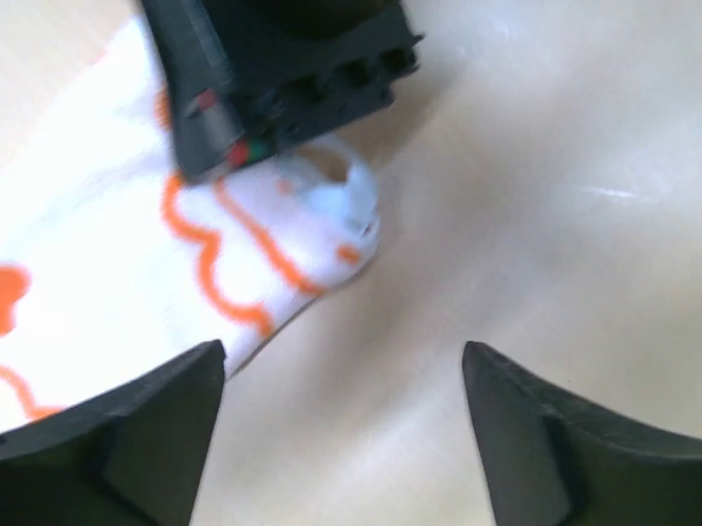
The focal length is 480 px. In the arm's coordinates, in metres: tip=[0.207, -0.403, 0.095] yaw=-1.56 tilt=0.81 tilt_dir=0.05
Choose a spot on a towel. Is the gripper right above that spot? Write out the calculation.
Towel: pixel (107, 264)
Where the gripper would land: (357, 318)
Gap right in the image ≈ -0.120 m
Gap up in the image ≈ 0.026 m
Image right, in the arm's axes = (cos(yaw), sin(yaw)) = (cos(-1.56), sin(-1.56)) = (0.011, -1.000)
Image up, in the arm's axes = (-sin(yaw), cos(yaw)) = (1.000, 0.011)
Move = gap right × image right + gap up × image up = -0.120 × (0.011, -1.000) + 0.026 × (1.000, 0.011) = (0.025, 0.120) m
Goal = tip + move = (0.207, -0.403) + (0.025, 0.120) = (0.232, -0.283) m
Length of the move = √(0.025² + 0.120²) = 0.123 m
Lined up (within 0.02 m)? 0.123 ≥ 0.02, so no
